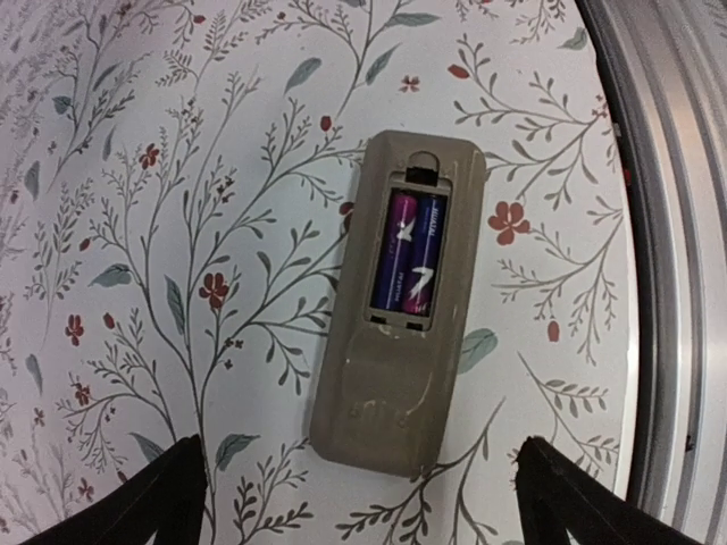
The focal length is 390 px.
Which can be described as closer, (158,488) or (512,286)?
(158,488)

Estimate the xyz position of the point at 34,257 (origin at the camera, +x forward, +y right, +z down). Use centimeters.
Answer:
(18.7, -20.8, -0.6)

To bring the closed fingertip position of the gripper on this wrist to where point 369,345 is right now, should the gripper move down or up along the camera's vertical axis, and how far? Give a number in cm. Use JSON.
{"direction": "up", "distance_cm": 2.5}

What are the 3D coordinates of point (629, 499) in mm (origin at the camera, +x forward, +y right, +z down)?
(131, 128, 111)

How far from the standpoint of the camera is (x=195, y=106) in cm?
18.6

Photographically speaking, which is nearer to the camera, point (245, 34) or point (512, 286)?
point (512, 286)

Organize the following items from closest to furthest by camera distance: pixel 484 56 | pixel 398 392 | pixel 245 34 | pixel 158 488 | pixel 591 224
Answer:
pixel 158 488 < pixel 398 392 < pixel 591 224 < pixel 484 56 < pixel 245 34

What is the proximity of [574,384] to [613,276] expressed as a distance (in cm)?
5.0

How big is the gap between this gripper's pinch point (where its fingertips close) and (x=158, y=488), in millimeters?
52

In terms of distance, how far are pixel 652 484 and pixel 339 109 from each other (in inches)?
9.27

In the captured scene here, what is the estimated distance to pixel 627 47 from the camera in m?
0.161

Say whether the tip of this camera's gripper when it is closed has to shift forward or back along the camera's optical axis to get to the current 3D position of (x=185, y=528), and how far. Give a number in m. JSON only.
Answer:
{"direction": "back", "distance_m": 0.017}

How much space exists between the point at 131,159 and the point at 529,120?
0.210m

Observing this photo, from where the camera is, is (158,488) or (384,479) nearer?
(158,488)

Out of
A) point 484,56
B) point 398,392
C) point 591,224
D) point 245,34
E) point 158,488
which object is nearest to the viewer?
point 158,488

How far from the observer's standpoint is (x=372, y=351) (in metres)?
0.132

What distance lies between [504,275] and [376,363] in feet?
0.210

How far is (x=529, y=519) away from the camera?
0.261 ft

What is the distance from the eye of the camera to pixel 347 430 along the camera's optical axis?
0.129 metres

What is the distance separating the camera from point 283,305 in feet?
0.525

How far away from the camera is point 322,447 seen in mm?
131

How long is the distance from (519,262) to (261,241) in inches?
4.35

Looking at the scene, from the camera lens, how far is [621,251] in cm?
14.5

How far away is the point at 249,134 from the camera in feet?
0.583

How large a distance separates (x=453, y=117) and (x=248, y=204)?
0.336 ft

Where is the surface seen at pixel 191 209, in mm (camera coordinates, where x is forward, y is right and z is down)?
(175, -82, -28)

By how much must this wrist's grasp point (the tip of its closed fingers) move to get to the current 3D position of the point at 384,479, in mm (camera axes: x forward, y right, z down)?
(48, 9, 35)
